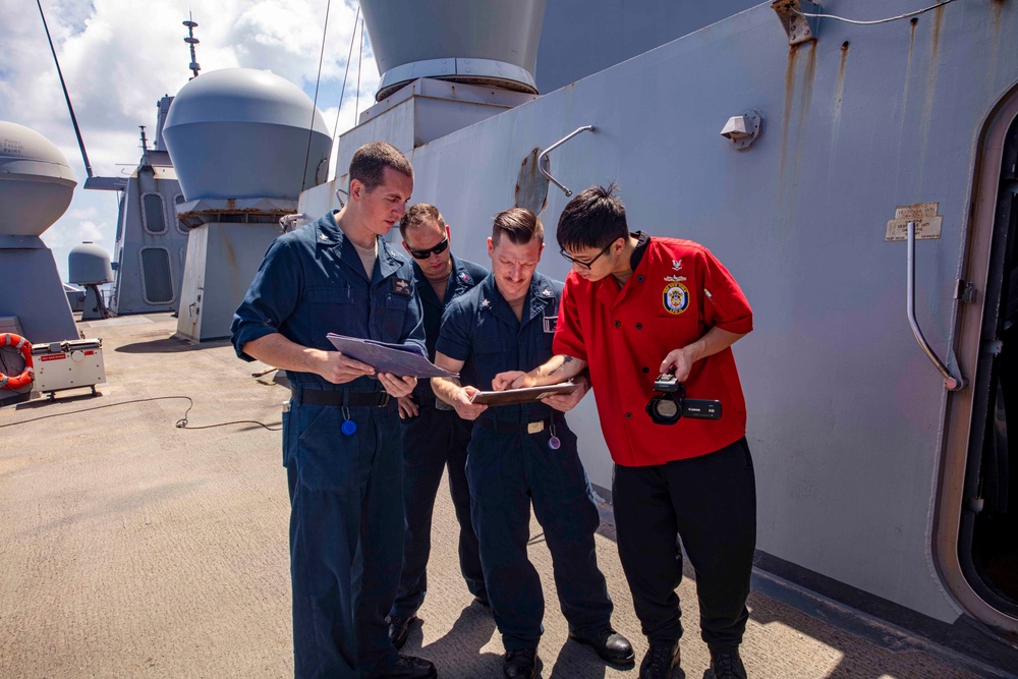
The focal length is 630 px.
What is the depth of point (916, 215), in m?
2.264
